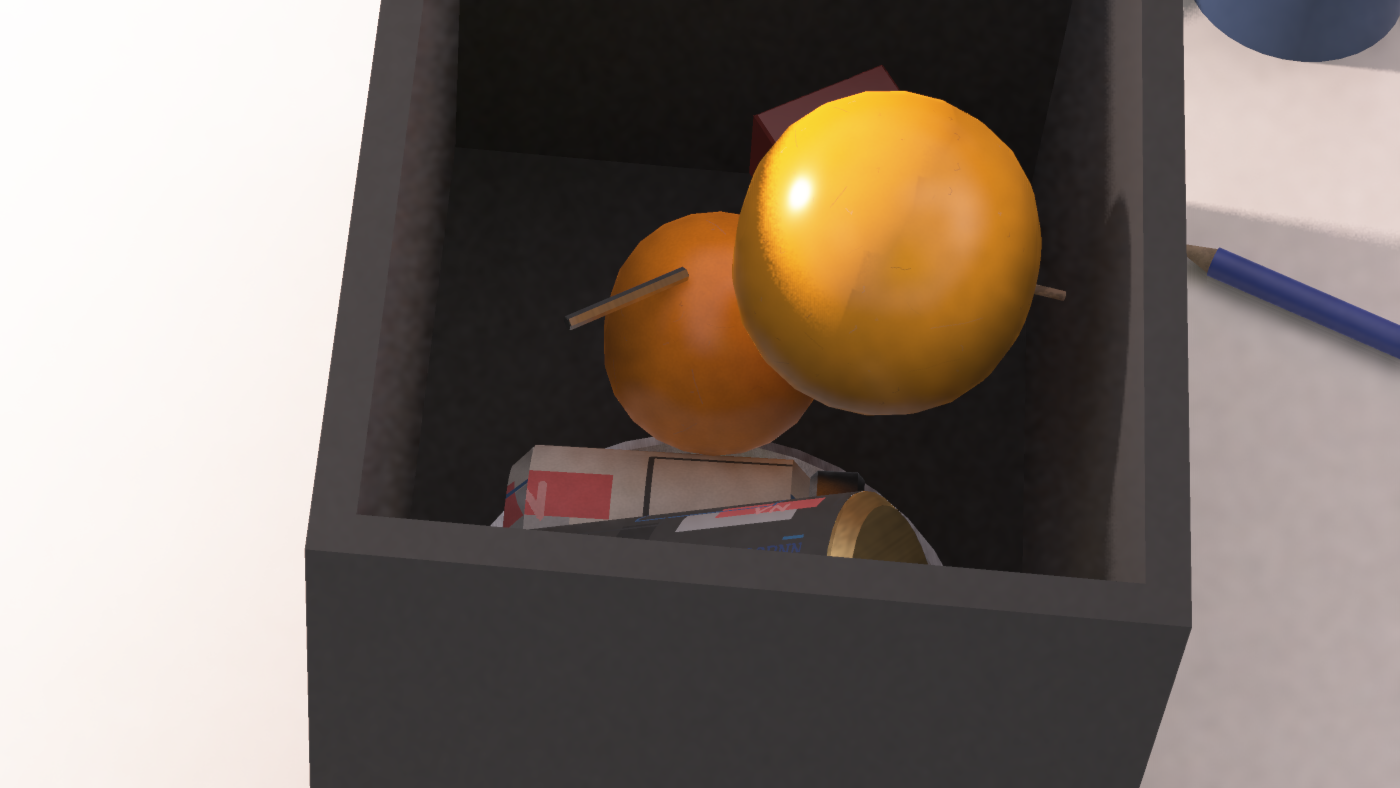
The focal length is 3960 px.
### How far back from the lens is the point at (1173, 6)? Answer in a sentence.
Its depth is about 0.997 meters.

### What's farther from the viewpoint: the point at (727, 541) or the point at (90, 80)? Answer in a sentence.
The point at (90, 80) is the farther one.

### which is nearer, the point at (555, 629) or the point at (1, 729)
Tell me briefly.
Looks like the point at (555, 629).

